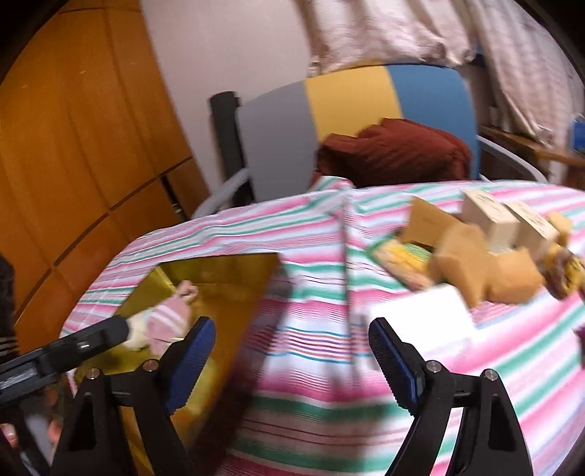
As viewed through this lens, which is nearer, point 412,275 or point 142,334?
point 412,275

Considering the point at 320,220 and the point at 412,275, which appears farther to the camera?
the point at 320,220

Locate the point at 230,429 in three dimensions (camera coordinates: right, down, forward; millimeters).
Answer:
(-49, 141, 140)

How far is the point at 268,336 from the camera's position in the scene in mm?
207

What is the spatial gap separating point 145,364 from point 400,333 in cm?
17.3

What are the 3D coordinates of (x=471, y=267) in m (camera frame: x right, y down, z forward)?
(0.167, 0.009, 0.159)

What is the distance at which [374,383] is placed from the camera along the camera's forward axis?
0.497 feet

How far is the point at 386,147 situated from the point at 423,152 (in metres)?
0.105

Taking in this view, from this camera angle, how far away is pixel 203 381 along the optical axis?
205mm

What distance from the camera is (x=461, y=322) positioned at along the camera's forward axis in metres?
0.146

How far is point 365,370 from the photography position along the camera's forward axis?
0.162 metres

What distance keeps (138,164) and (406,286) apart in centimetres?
124.6

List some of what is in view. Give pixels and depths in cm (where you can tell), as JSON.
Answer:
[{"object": "cloth", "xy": [322, 330], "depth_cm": 21.6}, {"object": "white box", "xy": [421, 311], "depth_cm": 16.5}, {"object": "wooden cabinet", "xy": [73, 165]}]

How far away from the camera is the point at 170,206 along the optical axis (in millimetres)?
1132

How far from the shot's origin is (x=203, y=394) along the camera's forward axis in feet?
0.632

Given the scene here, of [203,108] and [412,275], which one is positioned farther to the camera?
[203,108]

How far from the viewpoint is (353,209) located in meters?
0.336

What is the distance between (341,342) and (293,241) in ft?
0.638
